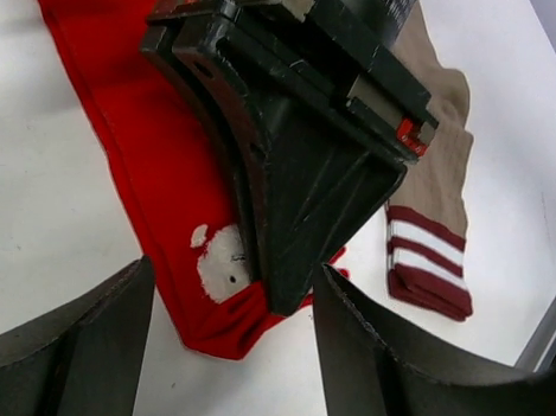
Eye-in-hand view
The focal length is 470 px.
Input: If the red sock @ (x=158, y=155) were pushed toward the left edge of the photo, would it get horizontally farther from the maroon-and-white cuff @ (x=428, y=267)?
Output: yes
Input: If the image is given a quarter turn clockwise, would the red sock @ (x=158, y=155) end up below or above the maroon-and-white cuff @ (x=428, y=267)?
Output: above
